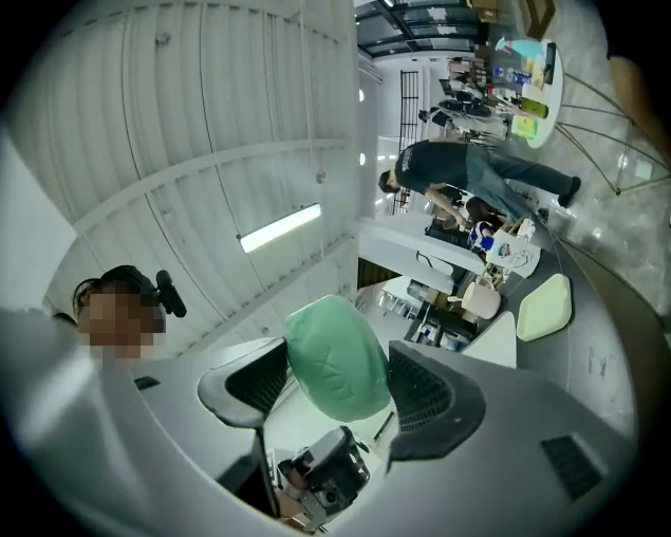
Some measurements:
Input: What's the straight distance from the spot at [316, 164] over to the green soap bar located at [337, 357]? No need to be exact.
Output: 2.6 metres or so.
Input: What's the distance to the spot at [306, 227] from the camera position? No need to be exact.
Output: Somewhere near 2.6 metres.
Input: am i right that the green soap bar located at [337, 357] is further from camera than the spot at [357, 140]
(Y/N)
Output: N.
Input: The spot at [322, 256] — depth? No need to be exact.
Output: About 2.8 metres from the camera.
